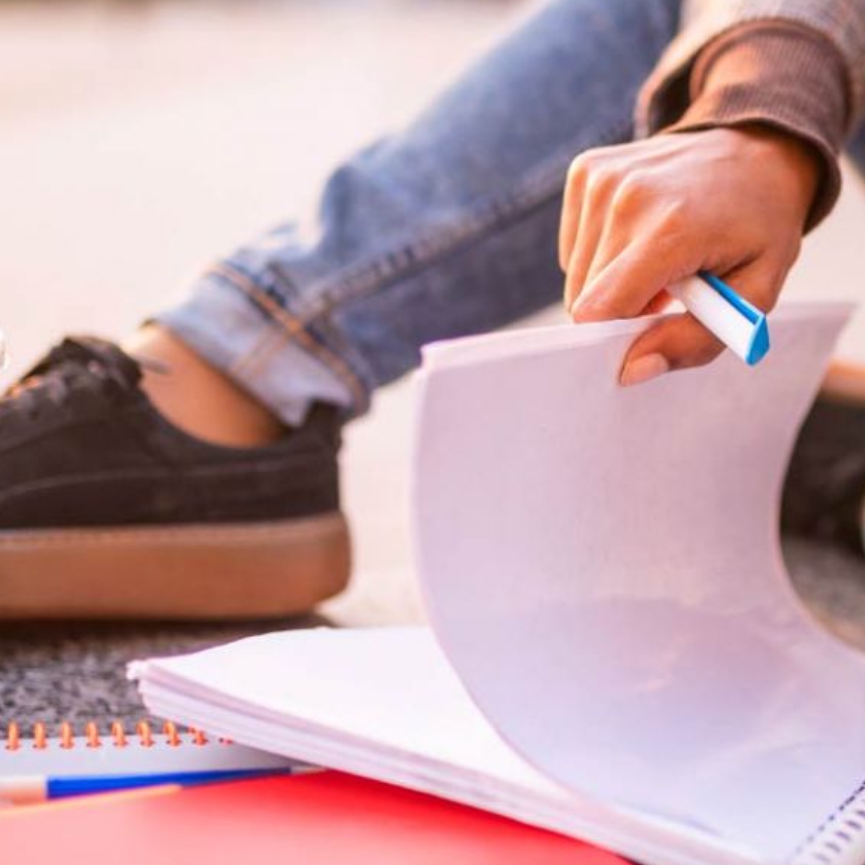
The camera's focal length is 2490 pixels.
[request] Which of the blue pen @ column 17, row 786 and the black sneaker @ column 122, row 509 is at the front, depth-wise? Tell me briefly.
[reply] The blue pen is the nearer one.
[request] the depth at the notebook page @ column 419, row 740, in cm? Tell me briefly.
[reply] 89 cm or so.
[request] I'd like the distance from the camera to the curled paper page @ column 654, row 582. Use cm. Tell me briefly.
[reply] 96 cm, roughly.
[request] I'm trying to figure out how much farther back the spot at column 44, row 454 is than the spot at column 185, row 722. Any idea, in cm? Tell me briefly.
[reply] Estimated 18 cm.
[request] What distance is the spot at column 419, row 753 from the camera at, in cm? Tell me briefly.
[reply] About 88 cm.
[request] For this image, determine the depth of the spot at column 277, row 737. Use cm. Tell me briefly.
[reply] Roughly 90 cm.
